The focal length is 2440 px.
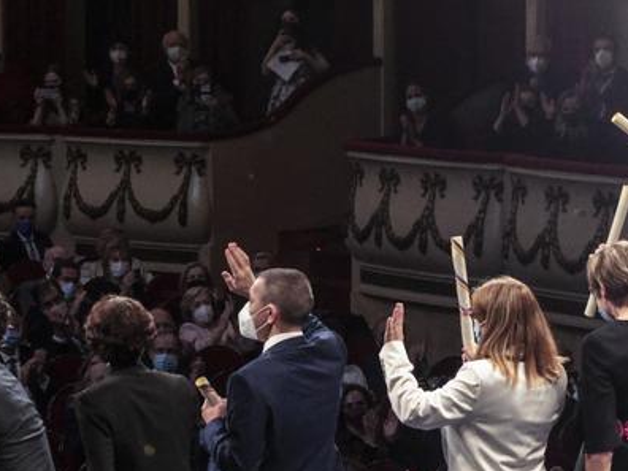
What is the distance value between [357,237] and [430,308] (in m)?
0.88

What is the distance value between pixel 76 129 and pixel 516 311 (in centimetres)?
1286

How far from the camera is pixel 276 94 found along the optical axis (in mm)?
19182

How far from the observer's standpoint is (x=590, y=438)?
6.40 meters

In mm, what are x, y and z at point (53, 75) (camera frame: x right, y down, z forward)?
(-2098, -1289, 19553)

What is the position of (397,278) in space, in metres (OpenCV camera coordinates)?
(0.59, 0.30, 17.30)

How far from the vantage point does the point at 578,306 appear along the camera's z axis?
1612 cm

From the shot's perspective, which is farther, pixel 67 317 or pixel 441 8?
pixel 441 8

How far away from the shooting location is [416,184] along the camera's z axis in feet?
55.9

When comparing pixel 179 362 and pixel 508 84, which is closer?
pixel 179 362

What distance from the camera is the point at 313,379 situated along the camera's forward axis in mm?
6409

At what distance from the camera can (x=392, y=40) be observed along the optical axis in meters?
19.6

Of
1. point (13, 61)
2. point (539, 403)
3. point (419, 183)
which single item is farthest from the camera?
point (13, 61)

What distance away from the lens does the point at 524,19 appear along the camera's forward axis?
18.9m

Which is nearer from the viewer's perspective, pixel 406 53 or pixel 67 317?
pixel 67 317

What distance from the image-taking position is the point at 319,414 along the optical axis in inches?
254

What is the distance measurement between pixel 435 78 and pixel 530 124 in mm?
3273

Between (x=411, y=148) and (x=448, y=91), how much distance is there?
258 centimetres

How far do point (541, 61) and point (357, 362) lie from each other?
355 centimetres

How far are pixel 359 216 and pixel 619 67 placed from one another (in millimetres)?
2450

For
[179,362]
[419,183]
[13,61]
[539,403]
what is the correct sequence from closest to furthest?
[539,403]
[179,362]
[419,183]
[13,61]

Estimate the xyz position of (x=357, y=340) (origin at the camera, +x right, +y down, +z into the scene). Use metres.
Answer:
(0.26, 0.63, 14.72)

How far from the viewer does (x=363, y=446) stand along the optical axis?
12.1m
